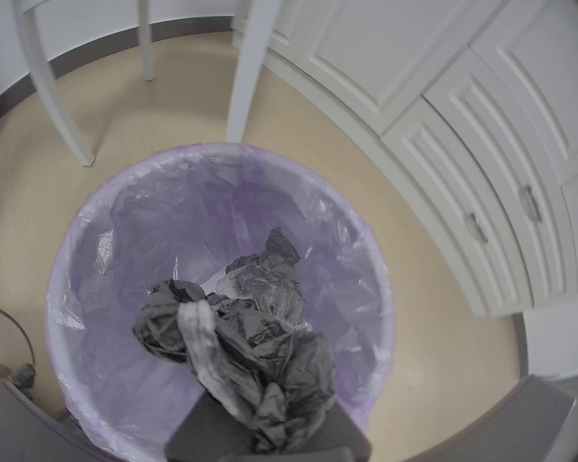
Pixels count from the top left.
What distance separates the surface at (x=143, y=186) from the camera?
10.4 centimetres

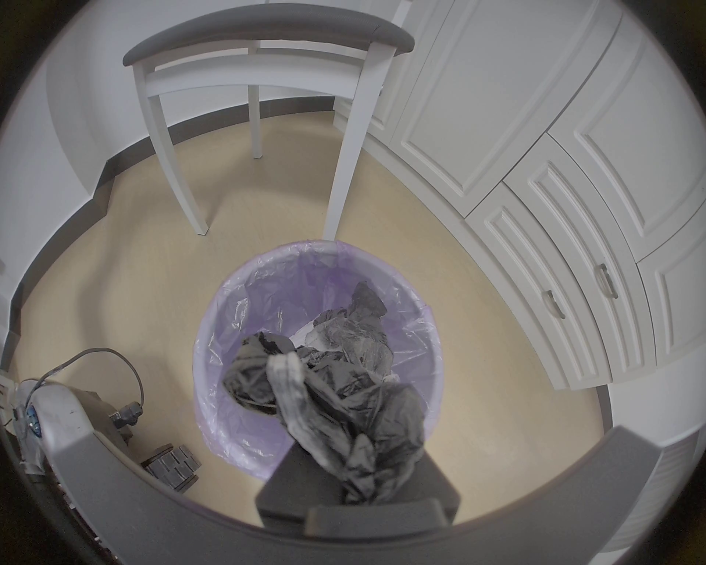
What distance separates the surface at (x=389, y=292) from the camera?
20.7 centimetres

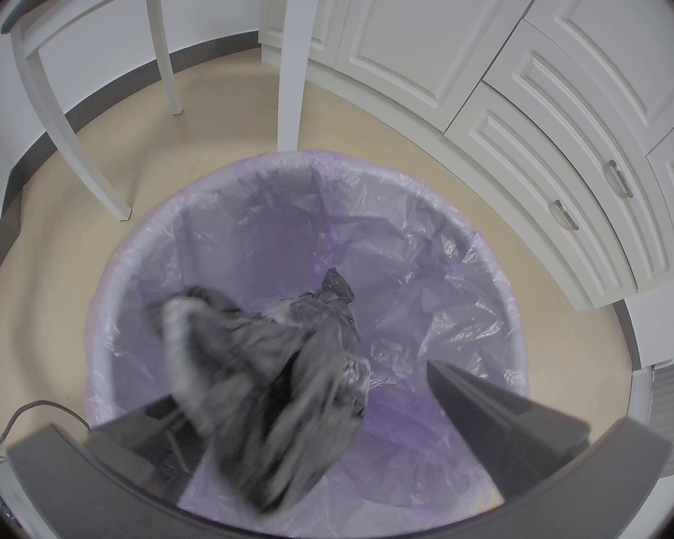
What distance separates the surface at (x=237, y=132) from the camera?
42.2 centimetres

